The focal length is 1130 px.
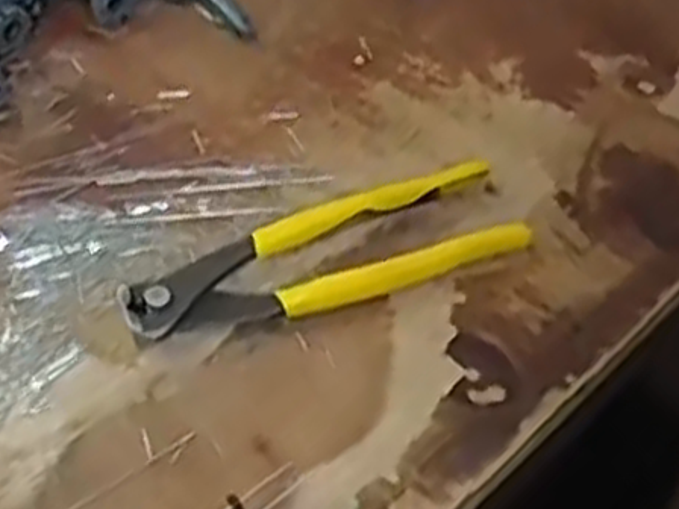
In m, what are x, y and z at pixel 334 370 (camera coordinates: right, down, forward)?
(-0.002, 0.044, 0.431)

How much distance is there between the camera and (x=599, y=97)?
20.84 inches

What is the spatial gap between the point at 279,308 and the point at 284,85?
13.7 cm

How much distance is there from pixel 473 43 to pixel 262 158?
126 millimetres

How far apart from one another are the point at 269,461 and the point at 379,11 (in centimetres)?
26.1

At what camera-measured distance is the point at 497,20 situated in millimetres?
566

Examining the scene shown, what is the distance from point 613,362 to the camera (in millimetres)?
439

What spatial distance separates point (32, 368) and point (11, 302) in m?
0.034

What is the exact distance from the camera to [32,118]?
20.51 inches

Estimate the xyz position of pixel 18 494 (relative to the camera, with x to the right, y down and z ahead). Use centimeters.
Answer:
(-11.3, 8.5, 39.7)

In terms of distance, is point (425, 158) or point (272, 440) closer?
point (272, 440)

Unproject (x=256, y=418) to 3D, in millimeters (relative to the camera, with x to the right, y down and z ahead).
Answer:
(-31, 61, 418)

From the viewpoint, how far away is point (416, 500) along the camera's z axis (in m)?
0.396

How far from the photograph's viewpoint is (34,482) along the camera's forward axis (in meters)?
0.400

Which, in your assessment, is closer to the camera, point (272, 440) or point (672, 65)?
point (272, 440)

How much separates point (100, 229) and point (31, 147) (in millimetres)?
61

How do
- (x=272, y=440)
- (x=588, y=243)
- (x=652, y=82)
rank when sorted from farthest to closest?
1. (x=652, y=82)
2. (x=588, y=243)
3. (x=272, y=440)

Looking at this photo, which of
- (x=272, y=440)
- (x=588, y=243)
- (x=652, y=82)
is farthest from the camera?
(x=652, y=82)

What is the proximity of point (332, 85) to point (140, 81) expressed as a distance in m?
0.093

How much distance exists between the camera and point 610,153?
50.8cm

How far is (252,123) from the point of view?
1.689ft

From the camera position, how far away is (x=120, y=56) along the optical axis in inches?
21.91
